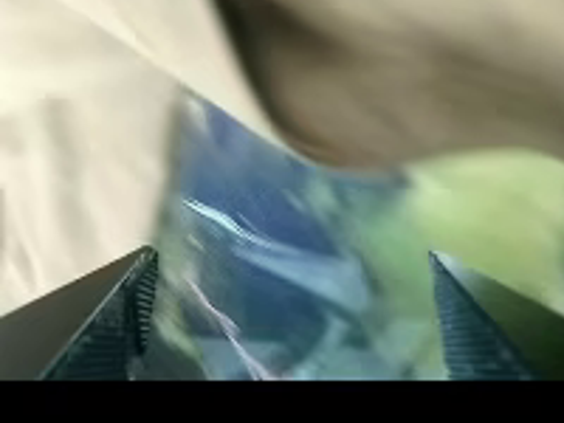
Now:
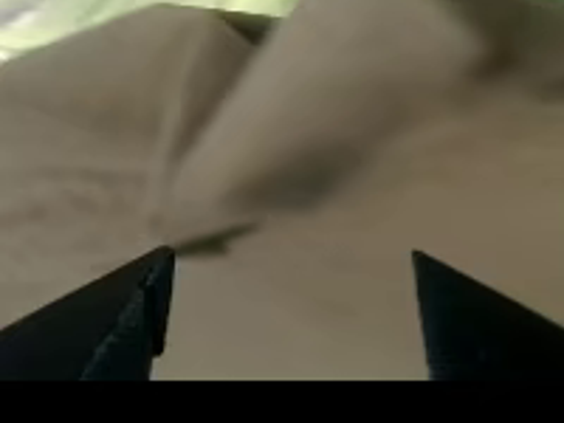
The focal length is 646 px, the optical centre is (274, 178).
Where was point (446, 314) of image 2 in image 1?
on the gripper
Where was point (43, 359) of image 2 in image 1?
on the gripper
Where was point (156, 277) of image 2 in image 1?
on the gripper
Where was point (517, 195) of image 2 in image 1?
out of view
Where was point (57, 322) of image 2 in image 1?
on the gripper
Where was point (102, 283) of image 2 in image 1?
on the gripper
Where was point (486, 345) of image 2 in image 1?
on the gripper
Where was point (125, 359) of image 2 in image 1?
on the gripper
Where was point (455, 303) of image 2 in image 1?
on the gripper
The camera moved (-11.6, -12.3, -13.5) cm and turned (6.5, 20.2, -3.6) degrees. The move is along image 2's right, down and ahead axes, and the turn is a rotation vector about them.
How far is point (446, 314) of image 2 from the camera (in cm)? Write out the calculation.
Same point in image 1: it moves with the camera, so can't triangulate
Depth ≈ 14.0 cm
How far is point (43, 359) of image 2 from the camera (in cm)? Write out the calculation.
Same point in image 1: it moves with the camera, so can't triangulate
Depth ≈ 10.3 cm
